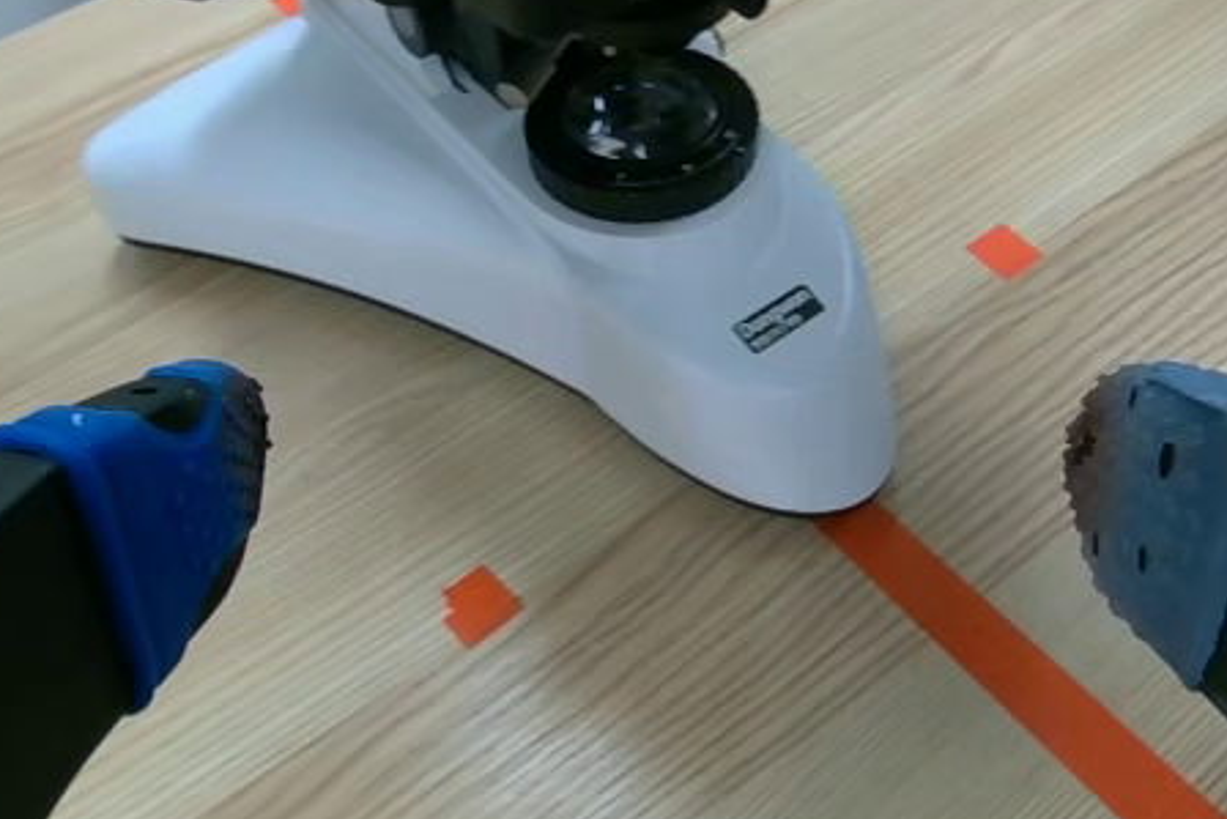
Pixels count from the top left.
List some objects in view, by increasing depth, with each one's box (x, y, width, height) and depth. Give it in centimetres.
1. orange tape square: [444, 567, 79, 79]; 30.6 cm
2. orange tape square: [967, 225, 76, 54]; 36.8 cm

